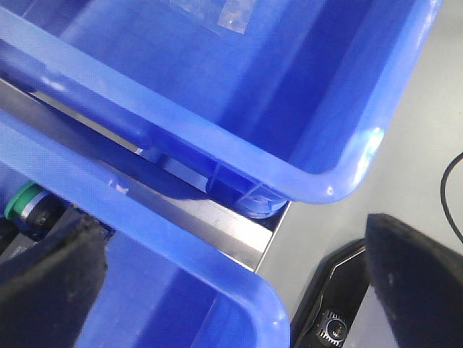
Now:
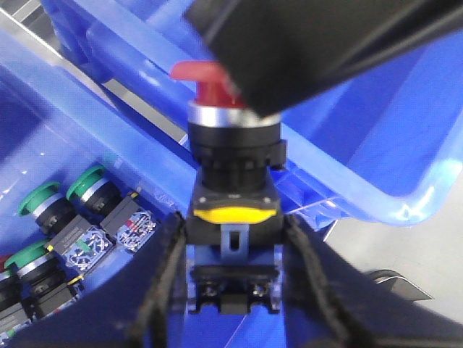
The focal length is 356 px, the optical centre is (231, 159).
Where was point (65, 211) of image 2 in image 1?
[5, 231]
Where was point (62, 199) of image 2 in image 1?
[2, 219]
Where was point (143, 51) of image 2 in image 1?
[36, 56]
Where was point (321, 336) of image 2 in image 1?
on the gripper
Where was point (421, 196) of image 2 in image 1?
[342, 171]
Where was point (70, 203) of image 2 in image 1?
[11, 221]
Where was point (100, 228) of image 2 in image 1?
hidden
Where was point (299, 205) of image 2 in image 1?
[242, 193]
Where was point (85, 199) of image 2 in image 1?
[24, 215]
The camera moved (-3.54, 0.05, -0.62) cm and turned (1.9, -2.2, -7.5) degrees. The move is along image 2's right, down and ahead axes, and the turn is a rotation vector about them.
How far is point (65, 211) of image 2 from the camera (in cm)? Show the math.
In image 1: (5, 231)
Lens distortion: small
With the camera's turn undone = (5, 231) rotated by (-1.9, 2.2, 7.5) degrees = (14, 213)
Shift in x = 14 - 65 = -51 px
Pixels from centre = 14 - 231 = -217 px
Depth = (focal length · move right - pixels from centre · move ahead) / shift = (356 · (-3.54) - (-217) · (-0.62)) / (-51) = (-1260.24 - 134.54) / (-51) = -1394.78 / (-51) = 27.3 cm
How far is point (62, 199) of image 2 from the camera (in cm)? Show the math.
In image 1: (2, 219)
Lens distortion: small
With the camera's turn undone = (2, 219) rotated by (-1.9, 2.2, 7.5) degrees = (13, 201)
Shift in x = 13 - 62 = -49 px
Pixels from centre = 13 - 231 = -218 px
Depth = (focal length · move right - pixels from centre · move ahead) / shift = (356 · (-3.54) - (-218) · (-0.62)) / (-49) = (-1260.24 - 135.16) / (-49) = -1395.4 / (-49) = 28.5 cm
